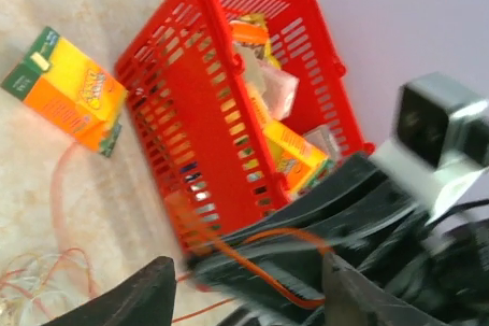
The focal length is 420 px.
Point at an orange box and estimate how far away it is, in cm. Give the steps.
Pixel: (56, 79)
Edges: (52, 123), (96, 64)
Span in pixels = sqrt((96 - 52)**2 + (123 - 64)**2) = 74 px
True span ~ 9.5 cm
Distance from the camera = focal length * true span / span in pixels = 420 * 9.5 / 74 = 53.9 cm
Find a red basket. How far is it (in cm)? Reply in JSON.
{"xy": [180, 70], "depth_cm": 55.4}
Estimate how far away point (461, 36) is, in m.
0.64
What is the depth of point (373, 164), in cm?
23.9
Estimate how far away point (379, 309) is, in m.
0.09
